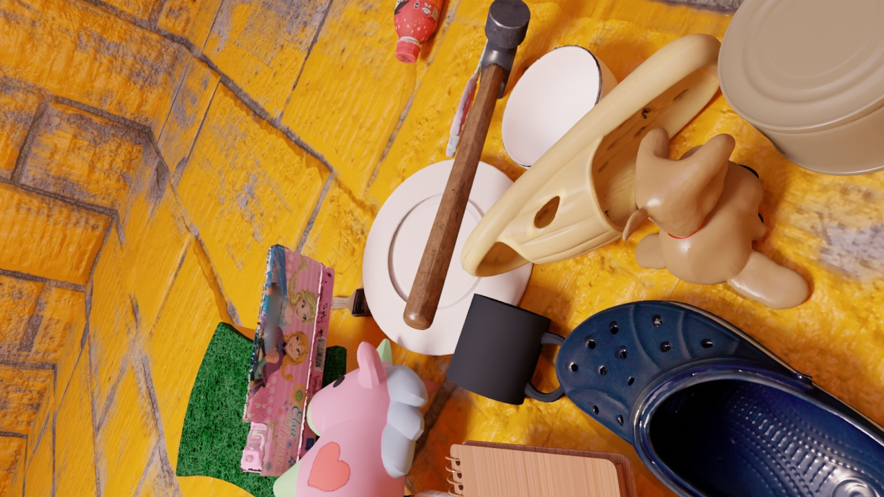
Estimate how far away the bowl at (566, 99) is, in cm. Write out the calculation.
Edge pixels: (506, 153), (602, 61)
Actual span across the line of sight: about 11.9 cm
Span in the image = sqrt((602 - 506)^2 + (153 - 61)^2) = 133 px
Focal length: about 630 px
Distance = focal length * actual span / span in the image = 630 * 11.9 / 133 = 56.4 cm
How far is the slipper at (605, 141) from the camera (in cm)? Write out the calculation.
Edge pixels: (481, 277), (718, 41)
Actual span across the line of sight: about 26.5 cm
Span in the image = sqrt((718 - 481)^2 + (277 - 41)^2) = 334 px
Distance = focal length * actual span / span in the image = 630 * 26.5 / 334 = 50.0 cm
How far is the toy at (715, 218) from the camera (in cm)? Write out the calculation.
Edge pixels: (649, 132), (806, 299)
Actual span across the line of sight: about 15.5 cm
Span in the image = sqrt((806 - 649)^2 + (299 - 132)^2) = 229 px
Distance = focal length * actual span / span in the image = 630 * 15.5 / 229 = 42.6 cm
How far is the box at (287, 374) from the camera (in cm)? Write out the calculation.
Edge pixels: (299, 252), (269, 476)
Actual span across the line of sight: about 23.7 cm
Span in the image = sqrt((299 - 269)^2 + (476 - 252)^2) = 226 px
Distance = focal length * actual span / span in the image = 630 * 23.7 / 226 = 66.1 cm
